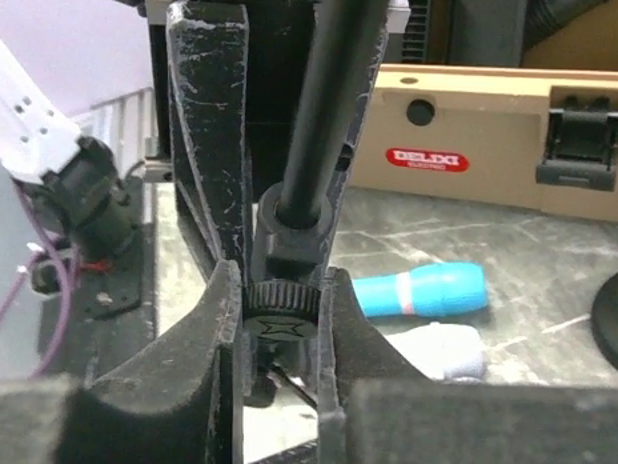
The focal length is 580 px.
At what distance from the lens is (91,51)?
799 mm

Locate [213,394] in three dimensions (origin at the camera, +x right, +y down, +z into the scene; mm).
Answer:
(-12, 20, 74)

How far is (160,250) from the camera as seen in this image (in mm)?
647

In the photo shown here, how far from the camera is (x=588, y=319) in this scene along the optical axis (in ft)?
1.54

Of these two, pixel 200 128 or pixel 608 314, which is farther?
pixel 608 314

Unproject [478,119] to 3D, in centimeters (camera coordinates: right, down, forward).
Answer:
(13.6, -9.0, 45.9)

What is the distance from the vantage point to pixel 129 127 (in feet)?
2.66

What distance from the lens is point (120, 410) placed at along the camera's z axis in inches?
1.71

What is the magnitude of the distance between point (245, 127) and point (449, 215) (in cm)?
42.4

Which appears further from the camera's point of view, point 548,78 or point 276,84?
point 548,78

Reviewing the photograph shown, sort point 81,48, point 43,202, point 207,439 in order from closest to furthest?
point 207,439 < point 43,202 < point 81,48

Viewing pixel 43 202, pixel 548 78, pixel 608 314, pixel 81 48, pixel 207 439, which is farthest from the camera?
pixel 81 48

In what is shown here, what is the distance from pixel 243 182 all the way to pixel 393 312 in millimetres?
343

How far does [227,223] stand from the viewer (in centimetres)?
17.9

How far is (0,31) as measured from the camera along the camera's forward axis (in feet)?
2.46

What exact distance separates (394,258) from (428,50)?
0.665 ft

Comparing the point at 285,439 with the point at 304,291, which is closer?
the point at 304,291

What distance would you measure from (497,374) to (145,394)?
43.7 cm

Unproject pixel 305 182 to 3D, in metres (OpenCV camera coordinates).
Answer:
(-0.001, -0.011, 0.124)

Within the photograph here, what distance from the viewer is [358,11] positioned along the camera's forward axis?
0.269 feet

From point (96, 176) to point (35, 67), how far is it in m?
0.34

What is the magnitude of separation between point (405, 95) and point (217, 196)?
0.31 m

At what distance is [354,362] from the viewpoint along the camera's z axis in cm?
8.5
